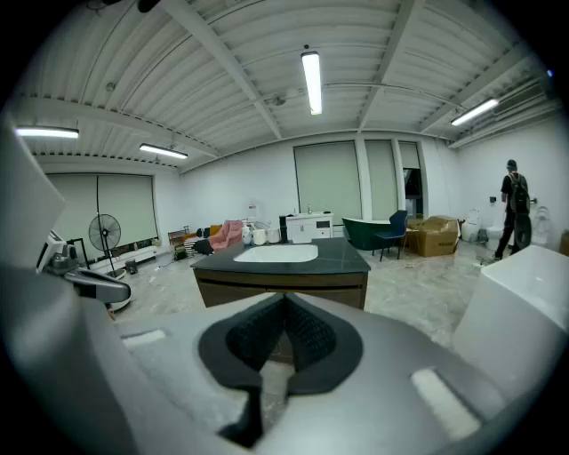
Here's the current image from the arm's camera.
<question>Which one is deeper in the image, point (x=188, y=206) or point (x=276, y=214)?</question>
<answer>Probably point (x=188, y=206).</answer>
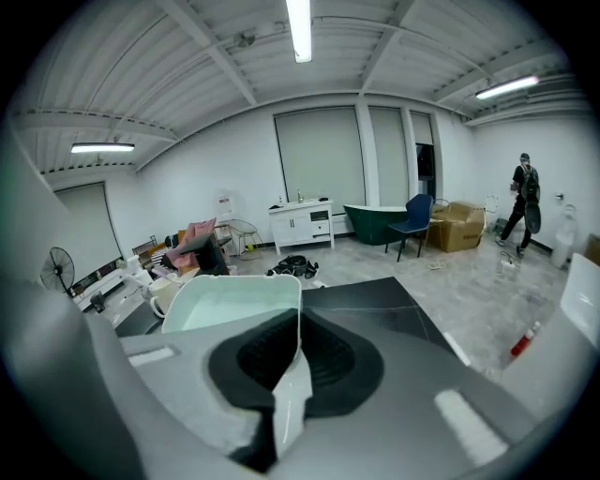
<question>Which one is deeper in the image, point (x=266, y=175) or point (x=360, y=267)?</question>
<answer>Probably point (x=266, y=175).</answer>
